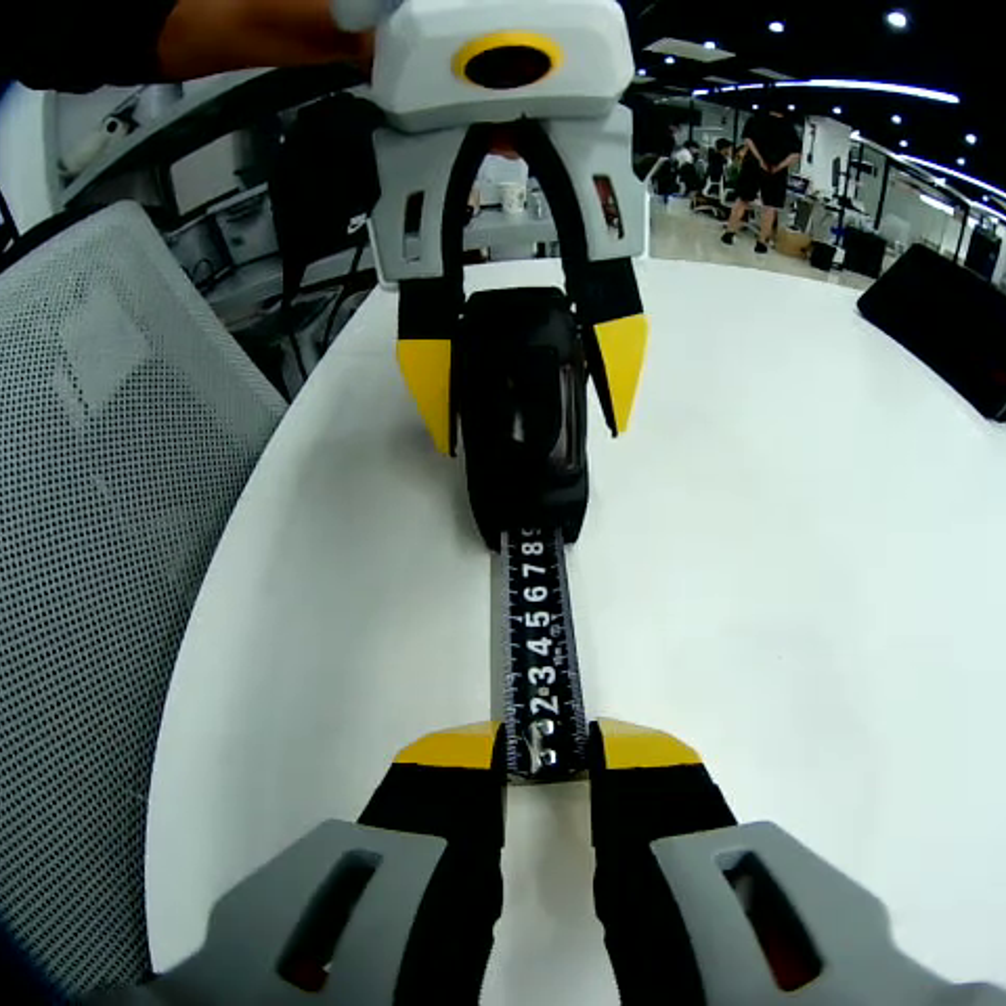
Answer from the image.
will need to grip the black tape measure at [543, 690], how wide is it
=> 2.1 cm
From the camera, how far is the black tape measure at [543, 690]?
A: 12.6 cm
B: 1.9 cm
C: 6.7 cm
D: 3.5 cm
=> A
